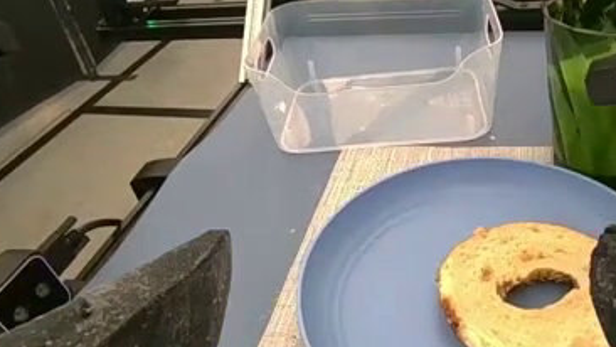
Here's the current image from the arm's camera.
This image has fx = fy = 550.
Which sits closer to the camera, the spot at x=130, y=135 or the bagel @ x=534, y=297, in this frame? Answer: The bagel @ x=534, y=297 is closest.
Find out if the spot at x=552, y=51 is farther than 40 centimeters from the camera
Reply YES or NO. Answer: NO.
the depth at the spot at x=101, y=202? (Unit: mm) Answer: Looks like 1976 millimeters.
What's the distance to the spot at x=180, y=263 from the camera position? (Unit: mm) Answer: Maybe 89 millimeters.
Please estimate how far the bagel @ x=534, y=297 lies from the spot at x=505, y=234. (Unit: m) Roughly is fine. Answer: Somewhere around 0.04 meters.
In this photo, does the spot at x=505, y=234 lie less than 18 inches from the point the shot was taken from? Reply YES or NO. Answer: YES.
